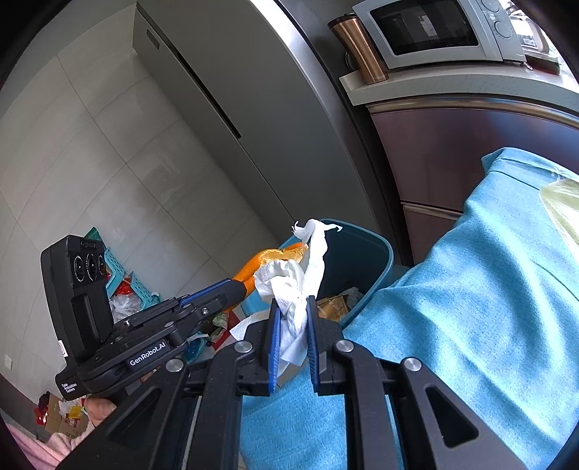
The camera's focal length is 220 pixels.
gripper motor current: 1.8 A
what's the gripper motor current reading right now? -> the gripper motor current is 1.8 A.
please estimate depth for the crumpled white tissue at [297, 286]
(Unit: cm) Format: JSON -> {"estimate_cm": 11.5}
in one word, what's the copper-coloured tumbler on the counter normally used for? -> drinking
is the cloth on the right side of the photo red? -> no, the cloth is mostly light blue.
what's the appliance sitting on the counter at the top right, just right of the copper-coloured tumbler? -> a microwave
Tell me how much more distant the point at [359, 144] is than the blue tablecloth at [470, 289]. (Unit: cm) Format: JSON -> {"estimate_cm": 42.1}
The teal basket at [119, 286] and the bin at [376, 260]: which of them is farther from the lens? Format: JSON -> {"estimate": "teal basket"}
